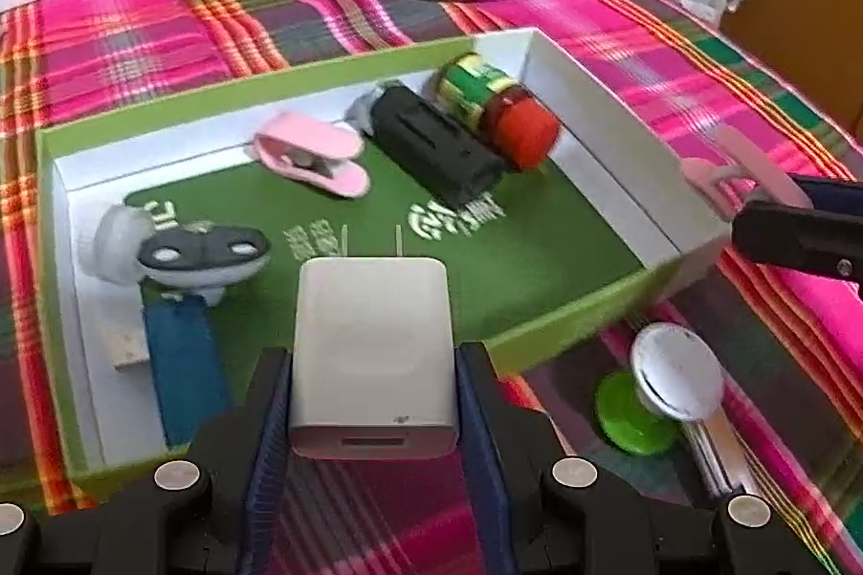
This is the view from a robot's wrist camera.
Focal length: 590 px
Tell me how wide the white charger @ column 370, row 394 is. (in inches) Number only.
1.2
The green box @ column 110, row 157 and the white charger @ column 370, row 394: which one is nearer to the camera?
white charger
